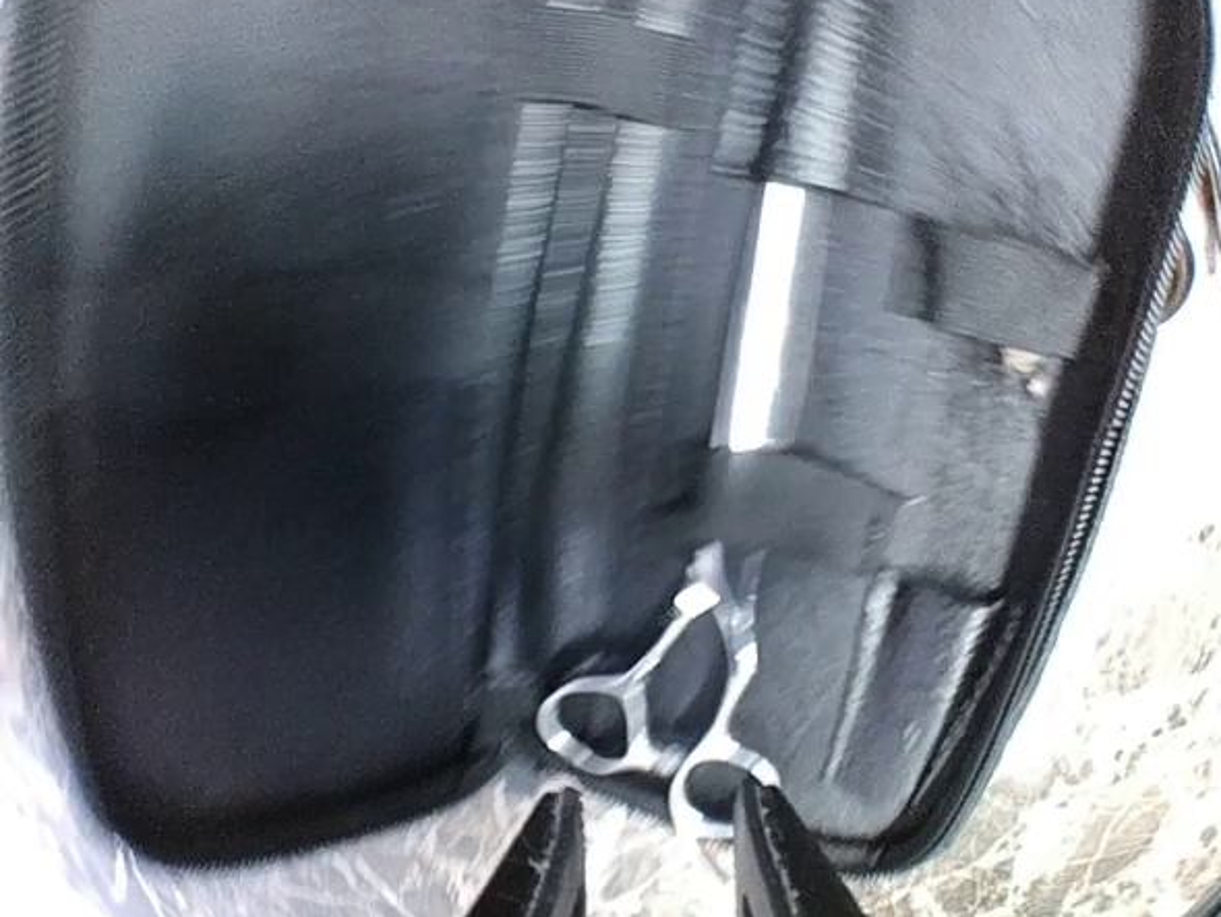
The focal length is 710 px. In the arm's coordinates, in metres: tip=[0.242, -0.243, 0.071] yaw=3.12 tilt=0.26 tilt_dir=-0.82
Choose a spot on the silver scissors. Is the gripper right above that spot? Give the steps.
Silver scissors: pixel (706, 595)
Spot straight below the gripper: (704, 650)
Offset right in the image ≈ 0.001 m
Offset up in the image ≈ 0.013 m
Image right, in the arm's axes = (cos(yaw), sin(yaw)) = (cos(3.12), sin(3.12)) = (-1.000, 0.022)
Image up, in the arm's axes = (-sin(yaw), cos(yaw)) = (-0.022, -1.000)
Move = offset right × image right + offset up × image up = 0.001 × (-1.000, 0.022) + 0.013 × (-0.022, -1.000) = (-0.001, -0.013) m
Goal = tip + move = (0.242, -0.243) + (-0.001, -0.013) = (0.241, -0.256) m
Distance to move = √((-0.001)² + (-0.013)²) = 0.013 m
Lined up (within 0.02 m)? 0.013 < 0.02, so yes
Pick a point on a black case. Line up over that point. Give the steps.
Black case: pixel (379, 226)
Spot straight below the gripper: (704, 650)
Offset right in the image ≈ -0.047 m
Offset up in the image ≈ 0.084 m
Image right, in the arm's axes = (cos(yaw), sin(yaw)) = (cos(3.12), sin(3.12)) = (-1.000, 0.022)
Image up, in the arm's axes = (-sin(yaw), cos(yaw)) = (-0.022, -1.000)
Move = offset right × image right + offset up × image up = -0.047 × (-1.000, 0.022) + 0.084 × (-0.022, -1.000) = (0.045, -0.085) m
Goal = tip + move = (0.242, -0.243) + (0.045, -0.085) = (0.287, -0.328) m
Distance to move = √(0.045² + (-0.085)²) = 0.096 m
Lined up to begin with (within 0.02 m)? 0.096 ≥ 0.02, so no
